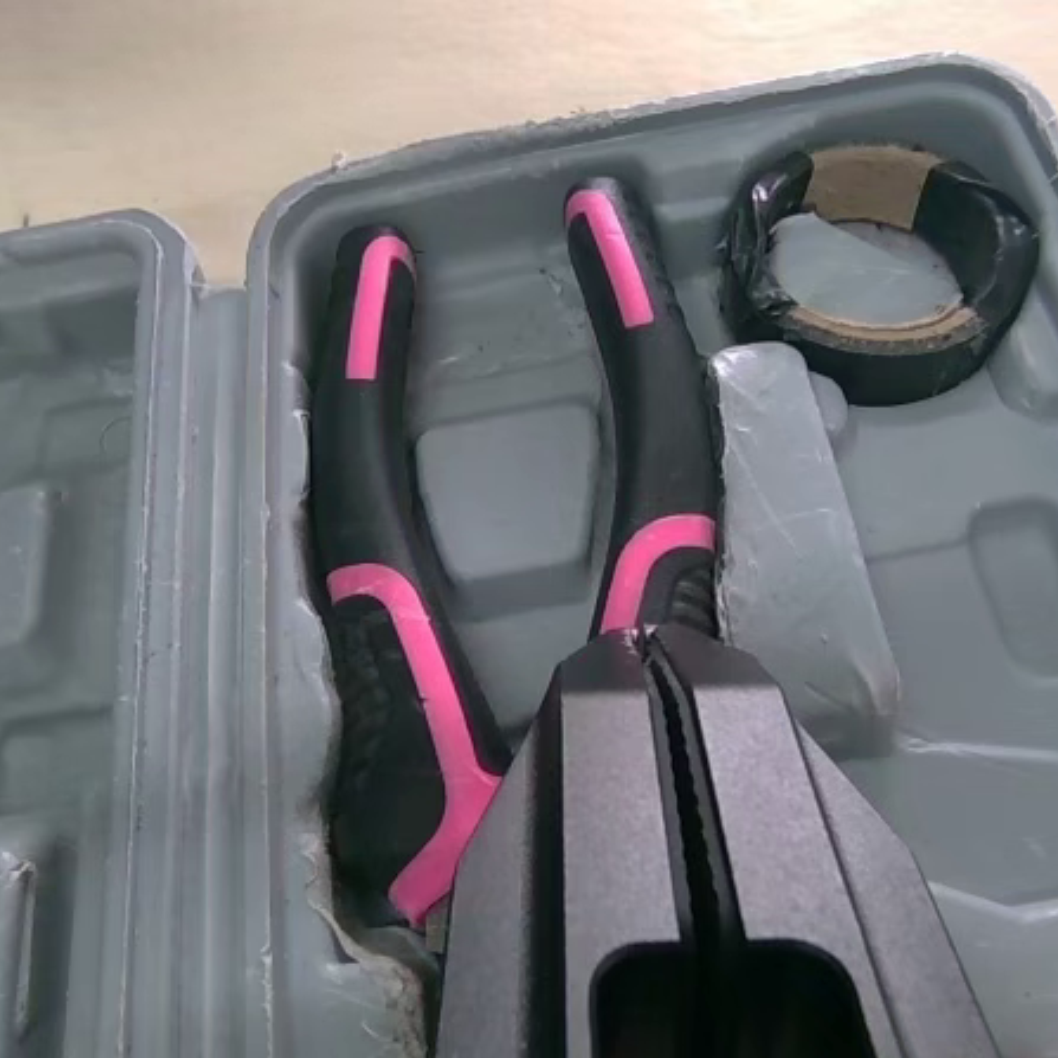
If the black tape roll were knocked straight sideways toward the farther of the photo's left and right edges, which edge would it head for, left or right? Answer: Left.
For the black tape roll to be deleted by the crop, which half of the frame should be trimmed off, right or left? Answer: Right.
